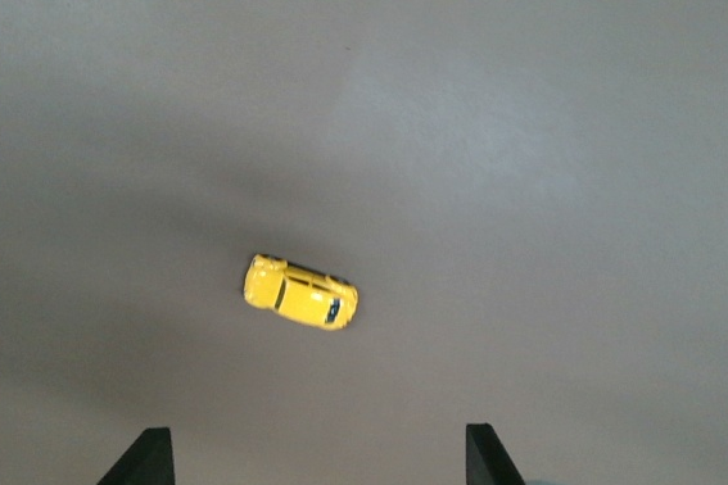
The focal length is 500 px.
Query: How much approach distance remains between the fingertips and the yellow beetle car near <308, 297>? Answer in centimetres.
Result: 28.0 centimetres
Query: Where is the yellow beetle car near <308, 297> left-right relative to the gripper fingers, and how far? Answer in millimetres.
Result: left: 27 millimetres
